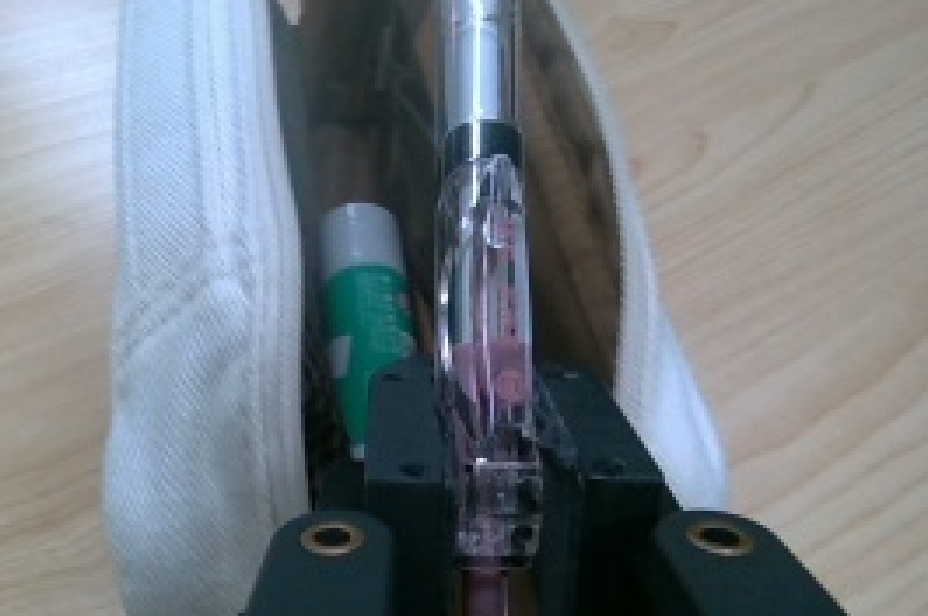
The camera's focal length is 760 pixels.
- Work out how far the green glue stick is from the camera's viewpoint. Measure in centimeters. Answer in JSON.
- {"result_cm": 21.0}
